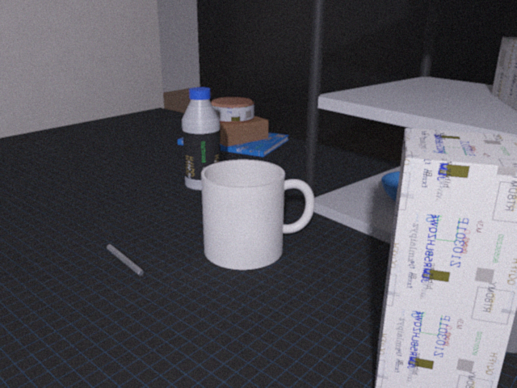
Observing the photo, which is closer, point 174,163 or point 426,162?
point 426,162

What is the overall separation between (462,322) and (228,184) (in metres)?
0.323

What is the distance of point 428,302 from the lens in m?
0.293

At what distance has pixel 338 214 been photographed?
0.614 metres

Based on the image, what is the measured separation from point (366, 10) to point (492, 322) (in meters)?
0.830

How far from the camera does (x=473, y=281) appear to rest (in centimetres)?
28.0

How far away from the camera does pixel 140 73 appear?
3.900ft

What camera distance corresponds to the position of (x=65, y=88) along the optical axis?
1.052m

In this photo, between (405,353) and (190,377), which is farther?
(190,377)

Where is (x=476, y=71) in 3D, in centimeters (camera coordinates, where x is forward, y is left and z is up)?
(87.1, -39.7, 22.3)

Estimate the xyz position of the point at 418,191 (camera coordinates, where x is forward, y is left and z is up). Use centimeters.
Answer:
(27.0, -9.1, 0.1)

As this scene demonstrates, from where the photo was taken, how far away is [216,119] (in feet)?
2.281

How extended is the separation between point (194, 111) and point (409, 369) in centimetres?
47.5

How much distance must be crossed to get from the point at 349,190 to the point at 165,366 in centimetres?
39.6

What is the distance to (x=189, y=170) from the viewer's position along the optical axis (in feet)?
2.338

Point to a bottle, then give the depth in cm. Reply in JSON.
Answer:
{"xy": [199, 137], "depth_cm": 68.7}

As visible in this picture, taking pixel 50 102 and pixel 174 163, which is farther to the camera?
pixel 50 102

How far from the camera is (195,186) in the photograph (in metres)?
0.717
